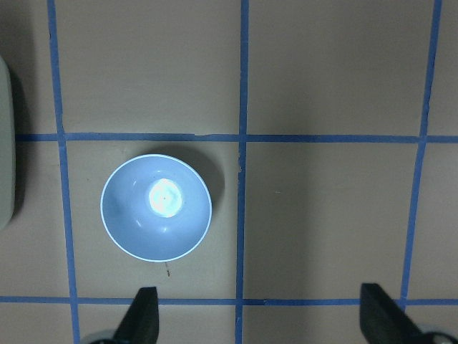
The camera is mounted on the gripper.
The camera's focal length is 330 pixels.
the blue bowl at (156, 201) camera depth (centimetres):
45.4
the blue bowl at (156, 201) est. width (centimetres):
13.5
